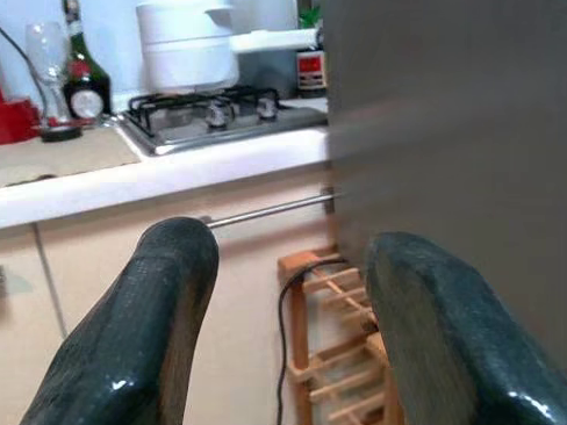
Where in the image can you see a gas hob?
(214,113)

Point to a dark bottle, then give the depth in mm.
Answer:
[80, 66], 878 mm

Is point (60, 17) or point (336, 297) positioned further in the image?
point (60, 17)

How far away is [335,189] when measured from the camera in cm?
62.3

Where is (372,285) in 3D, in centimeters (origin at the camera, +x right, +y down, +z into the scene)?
(2.0, 1.6, 10.7)

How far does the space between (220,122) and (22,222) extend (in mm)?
305

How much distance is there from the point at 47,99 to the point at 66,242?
47.5 cm

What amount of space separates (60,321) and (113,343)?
0.537 m

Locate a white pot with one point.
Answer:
(185, 37)

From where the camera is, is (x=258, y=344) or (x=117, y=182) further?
(x=258, y=344)

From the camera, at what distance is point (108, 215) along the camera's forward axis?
516 millimetres

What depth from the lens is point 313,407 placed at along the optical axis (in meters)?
0.706

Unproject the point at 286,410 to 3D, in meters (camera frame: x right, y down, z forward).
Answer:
(0.003, 0.299, 0.718)

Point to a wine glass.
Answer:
(45, 50)

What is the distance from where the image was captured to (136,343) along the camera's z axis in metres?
0.059

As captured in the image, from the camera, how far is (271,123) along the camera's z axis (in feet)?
2.149

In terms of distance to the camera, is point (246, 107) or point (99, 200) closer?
point (99, 200)

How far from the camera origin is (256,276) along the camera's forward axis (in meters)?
0.625

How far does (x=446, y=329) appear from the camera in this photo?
6.8 cm

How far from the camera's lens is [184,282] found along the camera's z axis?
73 mm

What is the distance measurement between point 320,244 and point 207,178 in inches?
7.60
